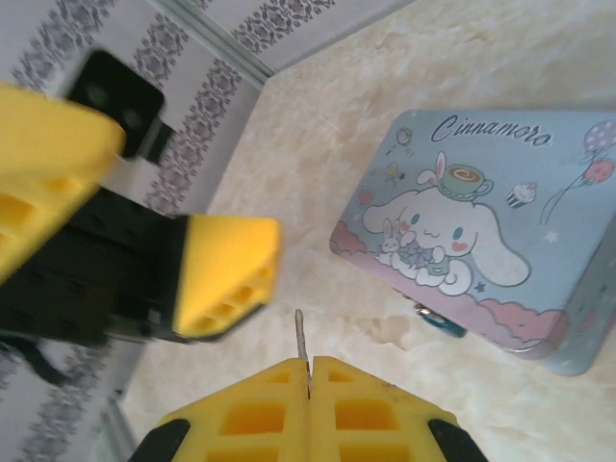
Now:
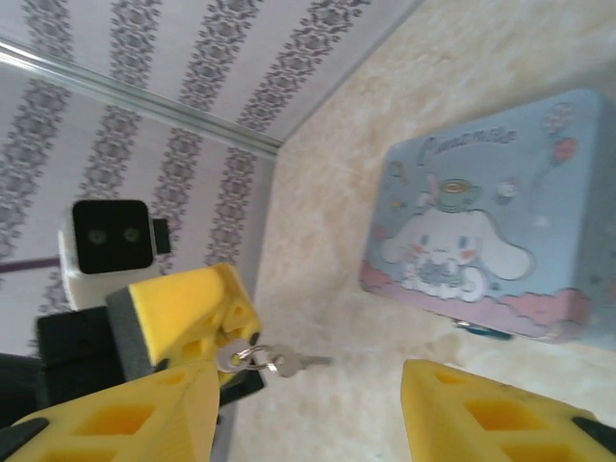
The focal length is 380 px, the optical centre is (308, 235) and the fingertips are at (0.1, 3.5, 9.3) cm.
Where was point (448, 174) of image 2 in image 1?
[461, 159]
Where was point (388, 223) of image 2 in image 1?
[379, 191]
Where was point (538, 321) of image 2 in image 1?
[516, 334]
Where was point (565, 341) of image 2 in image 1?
[531, 358]
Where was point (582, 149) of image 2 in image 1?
out of view
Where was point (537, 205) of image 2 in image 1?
[551, 218]
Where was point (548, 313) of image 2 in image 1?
[529, 328]
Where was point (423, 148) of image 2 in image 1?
[441, 124]
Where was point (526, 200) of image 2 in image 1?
[541, 210]
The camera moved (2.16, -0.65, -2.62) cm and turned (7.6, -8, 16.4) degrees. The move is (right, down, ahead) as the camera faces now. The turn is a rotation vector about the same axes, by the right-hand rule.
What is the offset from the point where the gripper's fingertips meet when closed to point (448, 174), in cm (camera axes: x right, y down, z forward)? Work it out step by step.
Match in image 1: (461, 159)
Lens distortion: small
Without the rotation = (461, 159) rotated by (-7.6, 8, -16.4) degrees = (499, 158)
Disparity in x = 499 − 448 = 51 px
Pixels from centre = 499 − 308 = 191 px
Depth = (focal length × move right − pixels from centre × move ahead) / disparity = (380 × 2.16 − 191 × (-2.62)) / 51 = (820.8 − (-500.42)) / 51 = 1321.22 / 51 = 25.9 cm
Right of the camera = (x − centre x) × depth / focal length = (448 − 308) × 25.9 / 380 = 9.5 cm
Down from the camera = (y − centre y) × depth / focal length = (174 − 235) × 25.9 / 380 = -4.2 cm
From the fingertips = (right, down, depth) − fingertips = (9.5, -4.2, 25.9) − (0.1, 3.5, 9.3) = (9.4, -7.7, 16.6) cm
Would closing now pinch that exact spot? no
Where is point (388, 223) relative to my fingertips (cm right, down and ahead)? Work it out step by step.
Match in image 1: (379, 191)
Lens distortion: small
Without the rotation = (379, 191) rotated by (-7.6, 8, -16.4) degrees = (425, 214)
Disparity in x = 425 − 388 = 37 px
Pixels from centre = 425 − 308 = 117 px
Depth = (focal length × move right − pixels from centre × move ahead) / disparity = (380 × 2.16 − 117 × (-2.62)) / 37 = (820.8 − (-306.54)) / 37 = 1127.34 / 37 = 30.5 cm
Right of the camera = (x − centre x) × depth / focal length = (388 − 308) × 30.5 / 380 = 6.4 cm
Down from the camera = (y − centre y) × depth / focal length = (223 − 235) × 30.5 / 380 = -1.0 cm
From the fingertips = (right, down, depth) − fingertips = (6.4, -1.0, 30.5) − (0.1, 3.5, 9.3) = (6.3, -4.5, 21.2) cm
Would closing now pinch that exact spot? no
